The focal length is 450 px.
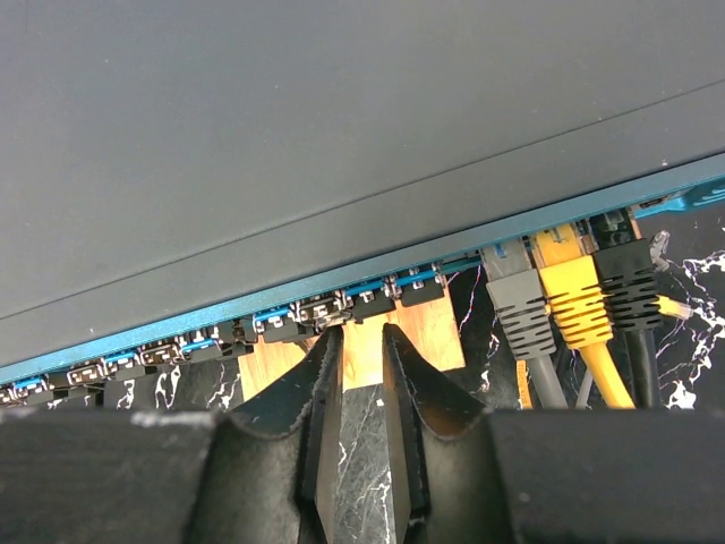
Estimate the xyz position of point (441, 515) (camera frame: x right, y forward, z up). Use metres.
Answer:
(0.011, 0.063, -0.034)

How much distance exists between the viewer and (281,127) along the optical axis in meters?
0.13

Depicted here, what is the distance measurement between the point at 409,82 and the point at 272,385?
0.09 metres

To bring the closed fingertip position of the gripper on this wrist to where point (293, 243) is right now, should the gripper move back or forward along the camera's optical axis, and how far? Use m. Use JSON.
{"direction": "back", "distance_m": 0.027}

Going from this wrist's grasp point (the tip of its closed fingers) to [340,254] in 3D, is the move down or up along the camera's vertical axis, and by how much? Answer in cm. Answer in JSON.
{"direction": "up", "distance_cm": 2.5}

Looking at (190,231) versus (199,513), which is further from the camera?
(190,231)

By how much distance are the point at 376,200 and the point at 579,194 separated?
0.163 feet

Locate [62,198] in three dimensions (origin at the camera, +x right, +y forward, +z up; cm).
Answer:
(-10.1, 14.5, 2.6)

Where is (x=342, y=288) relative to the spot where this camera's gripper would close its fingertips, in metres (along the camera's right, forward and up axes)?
(-0.005, -0.025, 0.016)

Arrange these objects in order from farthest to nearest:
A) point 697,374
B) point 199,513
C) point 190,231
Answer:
1. point 697,374
2. point 190,231
3. point 199,513

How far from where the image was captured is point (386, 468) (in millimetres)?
417

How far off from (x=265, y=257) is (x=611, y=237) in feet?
0.30

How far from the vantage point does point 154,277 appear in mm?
132

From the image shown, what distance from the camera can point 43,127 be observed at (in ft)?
0.50

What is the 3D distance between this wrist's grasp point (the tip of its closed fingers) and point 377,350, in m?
0.28

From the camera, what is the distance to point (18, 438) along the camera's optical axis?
33 mm

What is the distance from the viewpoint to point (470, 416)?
0.07m

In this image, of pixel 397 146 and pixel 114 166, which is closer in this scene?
pixel 397 146

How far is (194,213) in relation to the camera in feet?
0.43

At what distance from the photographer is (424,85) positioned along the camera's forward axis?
0.12 m

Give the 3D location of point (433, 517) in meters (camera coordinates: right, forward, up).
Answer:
(0.010, 0.067, -0.037)

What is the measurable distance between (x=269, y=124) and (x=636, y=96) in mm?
96

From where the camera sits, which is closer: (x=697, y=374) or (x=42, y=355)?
(x=42, y=355)

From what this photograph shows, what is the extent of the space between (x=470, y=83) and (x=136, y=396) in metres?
0.50

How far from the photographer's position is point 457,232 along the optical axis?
0.11 m

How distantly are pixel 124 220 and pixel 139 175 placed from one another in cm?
1.5

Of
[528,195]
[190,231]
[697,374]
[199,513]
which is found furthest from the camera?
[697,374]
